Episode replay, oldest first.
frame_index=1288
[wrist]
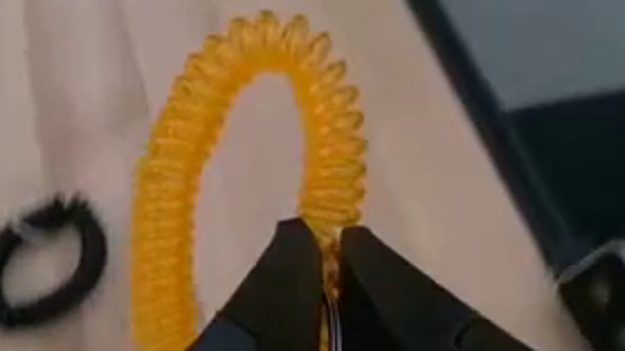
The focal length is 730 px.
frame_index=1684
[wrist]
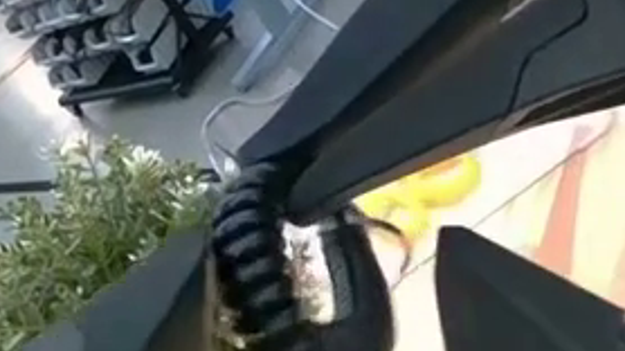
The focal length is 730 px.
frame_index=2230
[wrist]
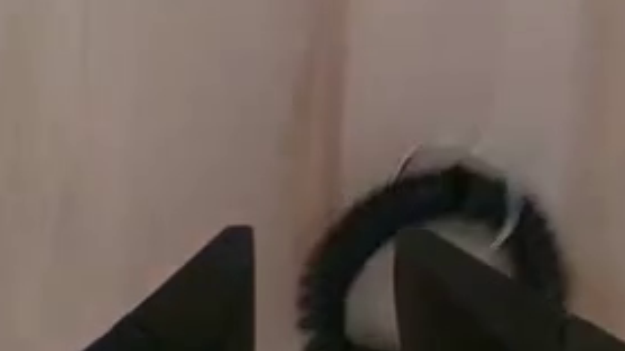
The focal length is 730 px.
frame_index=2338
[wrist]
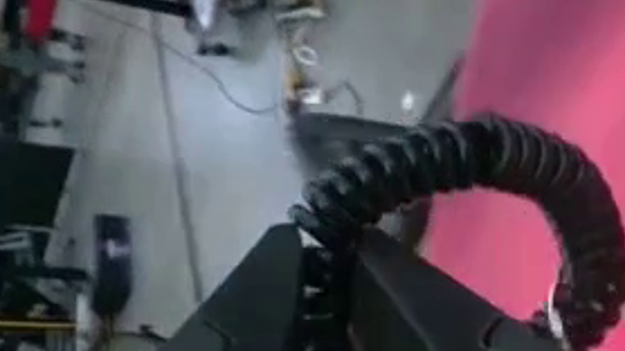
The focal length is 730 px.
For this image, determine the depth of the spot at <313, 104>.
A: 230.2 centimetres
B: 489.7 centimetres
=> A
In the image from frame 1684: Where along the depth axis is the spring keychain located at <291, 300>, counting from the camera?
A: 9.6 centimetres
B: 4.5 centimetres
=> A
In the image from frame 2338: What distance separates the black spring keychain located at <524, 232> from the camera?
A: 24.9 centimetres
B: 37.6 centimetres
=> A
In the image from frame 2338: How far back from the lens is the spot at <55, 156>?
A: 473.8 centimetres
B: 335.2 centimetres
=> A
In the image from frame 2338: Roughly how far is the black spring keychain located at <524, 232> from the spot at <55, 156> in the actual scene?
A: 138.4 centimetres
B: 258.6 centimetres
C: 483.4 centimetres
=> C
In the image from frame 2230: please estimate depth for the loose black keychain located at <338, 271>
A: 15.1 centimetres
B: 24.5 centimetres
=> A
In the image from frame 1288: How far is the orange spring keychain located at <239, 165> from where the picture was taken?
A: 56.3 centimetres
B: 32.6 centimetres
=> B
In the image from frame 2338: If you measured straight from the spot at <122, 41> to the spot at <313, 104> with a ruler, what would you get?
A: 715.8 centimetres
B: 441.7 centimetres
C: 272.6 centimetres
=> C
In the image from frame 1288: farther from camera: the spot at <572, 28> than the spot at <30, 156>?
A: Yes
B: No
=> A
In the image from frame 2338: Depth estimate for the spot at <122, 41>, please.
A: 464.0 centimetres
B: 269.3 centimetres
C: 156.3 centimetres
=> A
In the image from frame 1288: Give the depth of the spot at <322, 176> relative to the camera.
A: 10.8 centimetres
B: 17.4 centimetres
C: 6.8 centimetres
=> A
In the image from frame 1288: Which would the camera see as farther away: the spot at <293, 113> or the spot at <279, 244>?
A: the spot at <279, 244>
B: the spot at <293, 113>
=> B
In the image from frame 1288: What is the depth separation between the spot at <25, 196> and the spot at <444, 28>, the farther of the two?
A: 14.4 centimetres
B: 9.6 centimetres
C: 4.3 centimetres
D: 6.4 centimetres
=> B
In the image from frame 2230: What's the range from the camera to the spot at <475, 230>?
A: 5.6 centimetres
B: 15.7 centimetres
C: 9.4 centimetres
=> B
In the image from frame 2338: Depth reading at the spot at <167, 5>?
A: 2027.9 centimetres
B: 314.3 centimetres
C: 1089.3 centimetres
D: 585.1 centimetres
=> B
